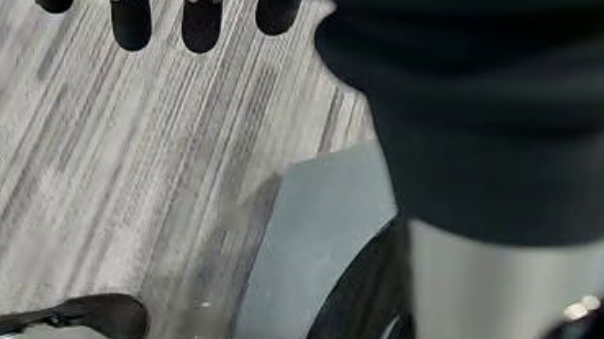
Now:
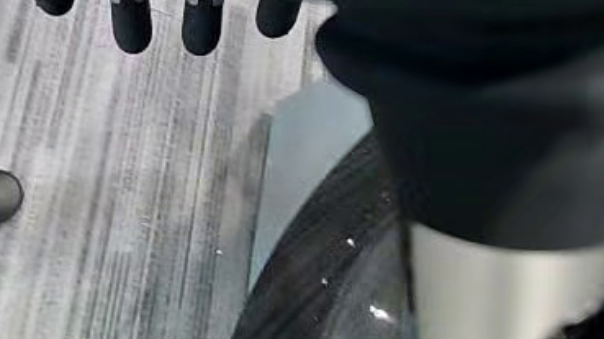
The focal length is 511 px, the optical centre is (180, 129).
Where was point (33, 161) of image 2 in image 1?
[41, 181]
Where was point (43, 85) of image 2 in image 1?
[65, 108]
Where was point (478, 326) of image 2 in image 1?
on the gripper
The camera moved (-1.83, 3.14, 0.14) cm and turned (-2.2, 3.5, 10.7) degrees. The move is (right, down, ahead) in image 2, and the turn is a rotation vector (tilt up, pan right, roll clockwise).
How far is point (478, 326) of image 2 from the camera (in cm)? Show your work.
Match in image 1: it moves with the camera, so can't triangulate
Estimated depth ≈ 7.4 cm
